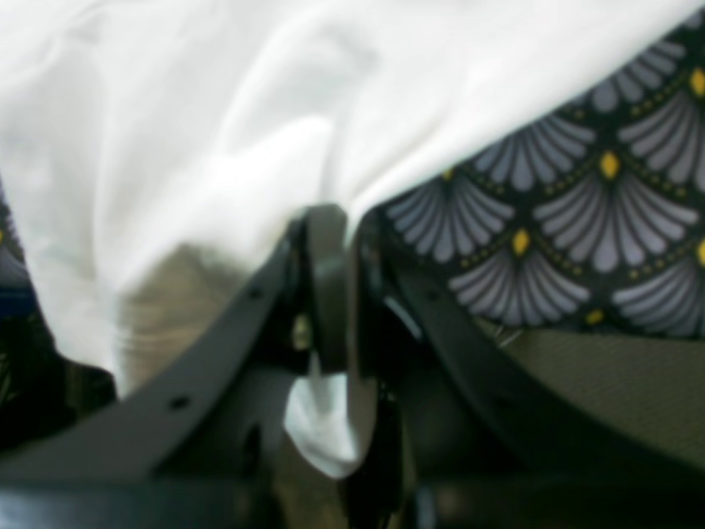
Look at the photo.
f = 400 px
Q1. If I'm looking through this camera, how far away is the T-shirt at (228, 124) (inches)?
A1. 4.8 in

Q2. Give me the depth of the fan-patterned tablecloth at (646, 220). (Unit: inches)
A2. 3.8 in

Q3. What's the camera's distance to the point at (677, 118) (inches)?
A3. 3.7 in

